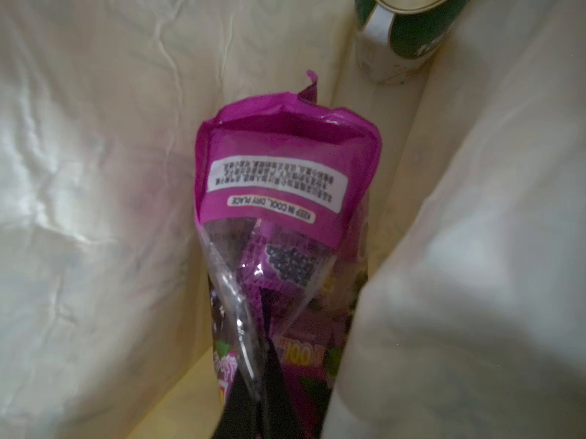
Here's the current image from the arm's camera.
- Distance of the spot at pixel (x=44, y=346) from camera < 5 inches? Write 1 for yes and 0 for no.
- 1
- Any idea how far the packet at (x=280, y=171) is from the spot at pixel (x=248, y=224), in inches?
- I'd say 0.8 inches.
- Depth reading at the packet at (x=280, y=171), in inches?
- The depth is 3.3 inches.
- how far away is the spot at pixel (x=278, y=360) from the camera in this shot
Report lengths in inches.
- Close to 3.2 inches.
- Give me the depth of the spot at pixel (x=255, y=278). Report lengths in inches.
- That's 3.1 inches.
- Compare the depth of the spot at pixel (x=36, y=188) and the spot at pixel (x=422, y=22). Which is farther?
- The spot at pixel (x=422, y=22) is farther.
